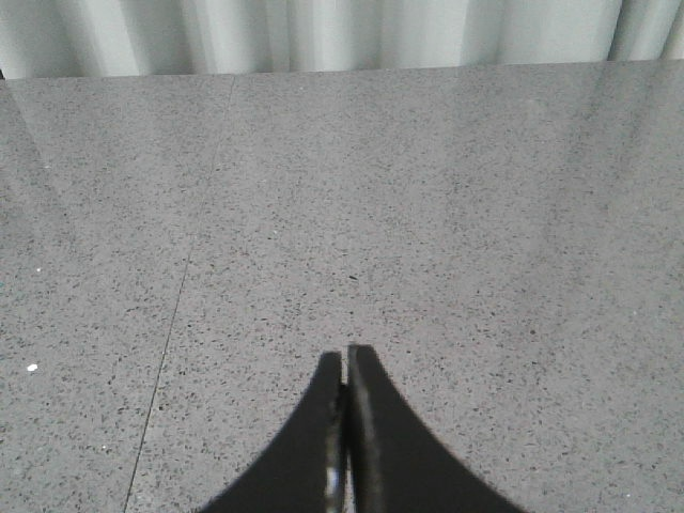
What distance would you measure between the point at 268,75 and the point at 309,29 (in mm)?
73

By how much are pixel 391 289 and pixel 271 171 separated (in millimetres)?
182

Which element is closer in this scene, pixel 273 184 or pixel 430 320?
pixel 430 320

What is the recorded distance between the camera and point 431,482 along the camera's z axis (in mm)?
67

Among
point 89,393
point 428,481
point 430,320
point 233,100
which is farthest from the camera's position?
point 233,100

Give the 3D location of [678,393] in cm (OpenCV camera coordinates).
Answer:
(19.9, 8.8, 31.1)

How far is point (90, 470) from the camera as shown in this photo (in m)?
0.281

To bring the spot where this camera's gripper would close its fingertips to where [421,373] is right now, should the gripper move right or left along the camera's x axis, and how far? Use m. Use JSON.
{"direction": "right", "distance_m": 0.048}

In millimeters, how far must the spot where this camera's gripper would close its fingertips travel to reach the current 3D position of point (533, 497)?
203

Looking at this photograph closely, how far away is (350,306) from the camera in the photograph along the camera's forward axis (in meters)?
0.365

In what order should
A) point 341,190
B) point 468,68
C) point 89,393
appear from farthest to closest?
point 468,68 → point 341,190 → point 89,393

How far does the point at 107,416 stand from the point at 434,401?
0.189 meters

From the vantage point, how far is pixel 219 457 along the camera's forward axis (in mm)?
285

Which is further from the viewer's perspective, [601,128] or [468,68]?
[468,68]

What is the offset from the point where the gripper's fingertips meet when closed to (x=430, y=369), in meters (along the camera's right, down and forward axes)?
(0.053, 0.045, 0.208)

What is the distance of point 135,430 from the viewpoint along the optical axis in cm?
29.7

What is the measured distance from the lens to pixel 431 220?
0.434 m

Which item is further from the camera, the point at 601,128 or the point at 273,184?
the point at 601,128

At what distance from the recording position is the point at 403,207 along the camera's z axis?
17.58 inches

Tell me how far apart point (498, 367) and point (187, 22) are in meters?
0.545

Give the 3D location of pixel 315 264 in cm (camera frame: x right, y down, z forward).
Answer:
(-1.7, 1.5, 39.6)

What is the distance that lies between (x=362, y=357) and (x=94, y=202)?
1.363 feet

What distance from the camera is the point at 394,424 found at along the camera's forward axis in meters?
0.082

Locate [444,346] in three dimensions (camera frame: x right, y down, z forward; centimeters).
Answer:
(6.8, 6.6, 33.8)

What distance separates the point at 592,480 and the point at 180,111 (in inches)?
20.04

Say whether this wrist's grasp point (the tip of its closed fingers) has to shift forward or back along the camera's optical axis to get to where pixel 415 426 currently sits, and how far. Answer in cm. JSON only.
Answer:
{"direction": "back", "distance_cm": 3.5}

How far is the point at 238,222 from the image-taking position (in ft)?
1.425
